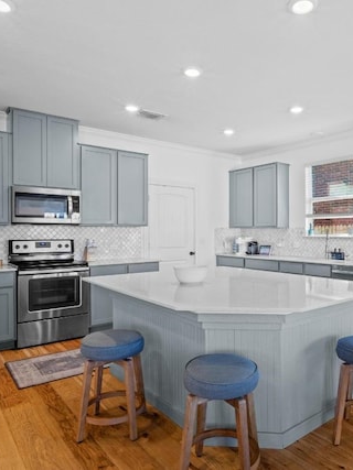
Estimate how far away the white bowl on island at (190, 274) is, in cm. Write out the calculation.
Edge pixels: (174, 273), (207, 273)
True size: about 25.0 cm
Apparent size = 207 - 174 = 33 px
Focal length: about 380 px
Distance = focal length * true size / apparent size = 380 * 25.0 / 33 = 287.9 cm
